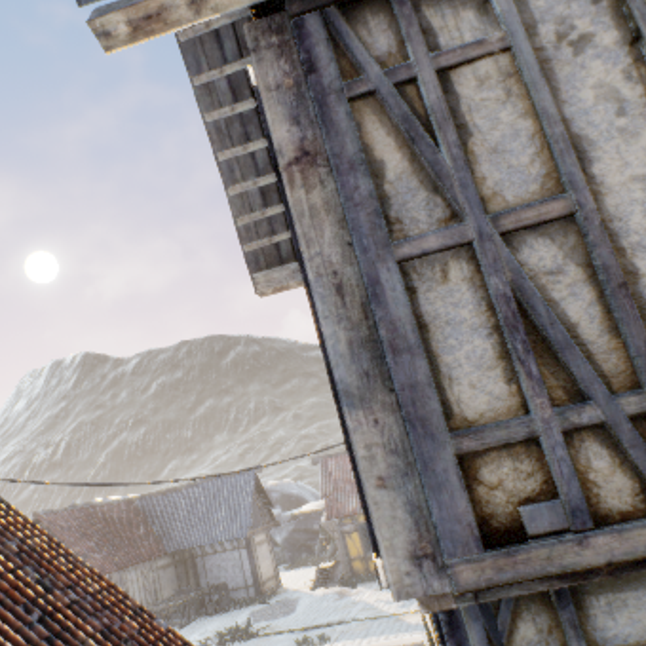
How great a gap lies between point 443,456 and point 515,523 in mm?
385

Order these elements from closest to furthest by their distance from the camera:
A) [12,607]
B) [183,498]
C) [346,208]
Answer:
1. [346,208]
2. [12,607]
3. [183,498]

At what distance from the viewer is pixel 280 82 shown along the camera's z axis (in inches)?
127

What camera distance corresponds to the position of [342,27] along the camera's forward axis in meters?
3.20

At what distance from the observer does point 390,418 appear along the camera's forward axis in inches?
110

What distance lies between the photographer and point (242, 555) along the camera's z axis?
2864 centimetres

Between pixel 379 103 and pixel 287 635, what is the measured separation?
20671 mm

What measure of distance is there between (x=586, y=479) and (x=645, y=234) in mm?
1096

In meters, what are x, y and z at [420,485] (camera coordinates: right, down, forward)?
(0.41, 0.71, 2.71)

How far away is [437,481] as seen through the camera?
264 cm

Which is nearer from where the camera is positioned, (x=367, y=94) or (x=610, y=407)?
(x=610, y=407)

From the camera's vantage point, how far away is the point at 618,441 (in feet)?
8.75

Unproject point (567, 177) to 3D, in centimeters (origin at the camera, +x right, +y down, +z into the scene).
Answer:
(106, -65, 292)

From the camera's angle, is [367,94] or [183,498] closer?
[367,94]

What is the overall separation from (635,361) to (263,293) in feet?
17.3

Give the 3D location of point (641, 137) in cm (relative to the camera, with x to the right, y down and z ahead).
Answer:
(140, -83, 298)

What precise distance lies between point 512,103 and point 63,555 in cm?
680

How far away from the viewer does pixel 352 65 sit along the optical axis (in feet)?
10.4

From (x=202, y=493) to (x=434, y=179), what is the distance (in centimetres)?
3023

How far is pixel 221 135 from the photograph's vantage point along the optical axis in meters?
6.81

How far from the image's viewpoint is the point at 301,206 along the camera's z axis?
3062 millimetres

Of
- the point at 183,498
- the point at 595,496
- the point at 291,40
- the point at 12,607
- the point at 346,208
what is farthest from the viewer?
the point at 183,498

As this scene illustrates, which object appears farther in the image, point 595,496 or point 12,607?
point 12,607
